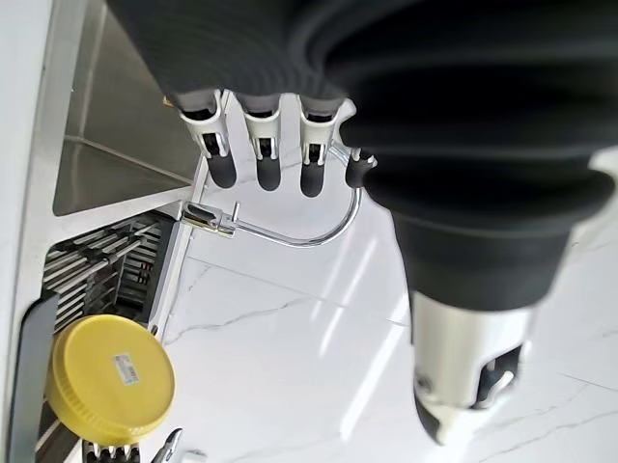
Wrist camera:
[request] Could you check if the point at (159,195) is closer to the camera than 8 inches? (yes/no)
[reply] no
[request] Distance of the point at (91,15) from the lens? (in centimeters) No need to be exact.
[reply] The point at (91,15) lies at roughly 46 centimeters from the camera.
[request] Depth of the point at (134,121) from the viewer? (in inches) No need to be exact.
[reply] The distance from the camera to the point at (134,121) is 21 inches.
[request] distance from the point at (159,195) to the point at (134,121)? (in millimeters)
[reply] The estimated distance from the point at (134,121) to the point at (159,195) is 224 millimeters.
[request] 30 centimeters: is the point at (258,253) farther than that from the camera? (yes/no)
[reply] yes
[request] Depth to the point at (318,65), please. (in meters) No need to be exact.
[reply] From the viewpoint of this photo, the point at (318,65) is 0.06 meters away.
